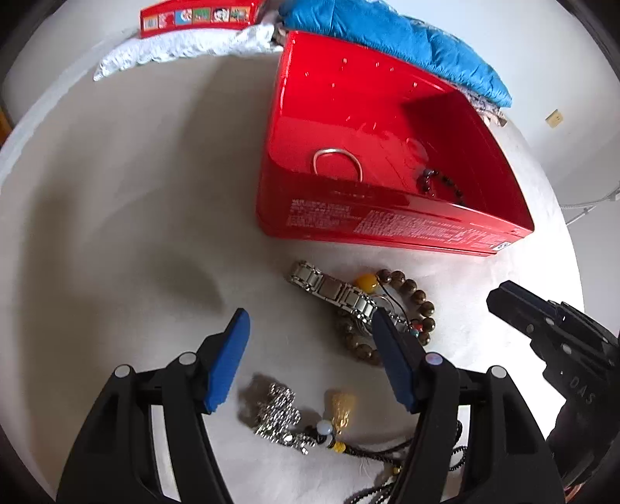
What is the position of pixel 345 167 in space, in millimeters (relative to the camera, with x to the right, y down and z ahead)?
(30, -77, 197)

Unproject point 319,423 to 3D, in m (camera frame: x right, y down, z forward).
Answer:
(0.005, 0.104, 0.121)

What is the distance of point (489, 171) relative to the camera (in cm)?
21.0

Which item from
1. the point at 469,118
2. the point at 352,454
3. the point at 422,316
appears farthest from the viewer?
the point at 469,118

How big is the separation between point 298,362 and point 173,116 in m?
0.243

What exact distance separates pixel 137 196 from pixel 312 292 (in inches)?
5.95

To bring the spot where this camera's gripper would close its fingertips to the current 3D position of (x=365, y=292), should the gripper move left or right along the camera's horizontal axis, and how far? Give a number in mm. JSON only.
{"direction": "right", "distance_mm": 36}

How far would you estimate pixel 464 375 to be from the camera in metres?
0.066

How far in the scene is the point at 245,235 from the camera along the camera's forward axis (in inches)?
6.10

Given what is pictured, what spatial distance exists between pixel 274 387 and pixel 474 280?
0.201m

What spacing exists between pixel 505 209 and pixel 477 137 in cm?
10.3

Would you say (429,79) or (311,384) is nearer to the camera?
(311,384)

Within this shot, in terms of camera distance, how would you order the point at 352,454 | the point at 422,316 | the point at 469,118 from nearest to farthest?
1. the point at 352,454
2. the point at 422,316
3. the point at 469,118

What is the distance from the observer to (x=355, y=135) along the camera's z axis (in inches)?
8.64

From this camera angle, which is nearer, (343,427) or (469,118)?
(343,427)

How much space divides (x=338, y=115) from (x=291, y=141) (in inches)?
3.03

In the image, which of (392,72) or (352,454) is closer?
(352,454)

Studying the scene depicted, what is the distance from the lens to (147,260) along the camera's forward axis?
132 millimetres

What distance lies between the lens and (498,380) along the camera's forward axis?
55mm

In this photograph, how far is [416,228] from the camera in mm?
150

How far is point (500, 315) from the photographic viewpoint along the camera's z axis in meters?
0.113

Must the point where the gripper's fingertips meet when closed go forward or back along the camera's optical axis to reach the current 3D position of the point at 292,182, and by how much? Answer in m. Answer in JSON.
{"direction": "back", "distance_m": 0.024}

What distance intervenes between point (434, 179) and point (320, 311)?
0.623 feet

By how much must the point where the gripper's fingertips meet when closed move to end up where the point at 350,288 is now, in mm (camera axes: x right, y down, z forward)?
(25, -14, 17)

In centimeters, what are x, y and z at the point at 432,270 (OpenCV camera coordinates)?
(10.2, 1.3, 18.3)

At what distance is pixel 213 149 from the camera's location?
0.567 feet

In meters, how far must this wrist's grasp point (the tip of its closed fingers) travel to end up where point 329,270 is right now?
0.041
